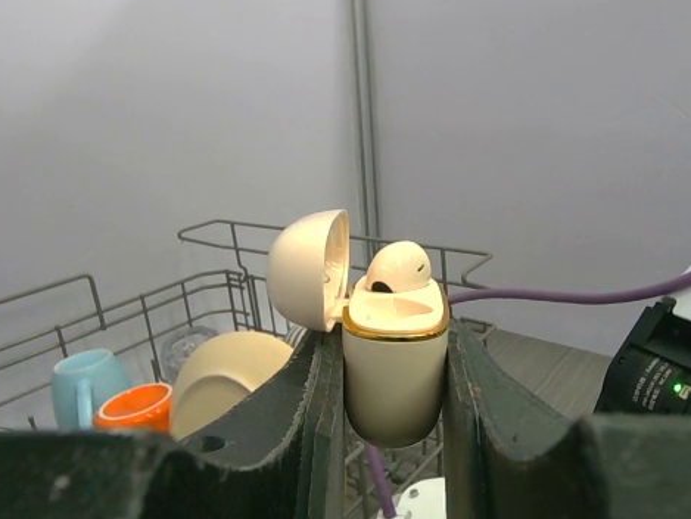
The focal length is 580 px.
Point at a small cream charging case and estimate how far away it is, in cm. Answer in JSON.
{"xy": [394, 332], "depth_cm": 11.3}
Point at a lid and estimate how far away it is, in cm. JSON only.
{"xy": [308, 260], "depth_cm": 11.8}
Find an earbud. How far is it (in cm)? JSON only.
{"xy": [400, 267], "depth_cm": 13.1}
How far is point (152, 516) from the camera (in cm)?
3.9
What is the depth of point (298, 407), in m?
0.089
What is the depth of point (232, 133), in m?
0.841
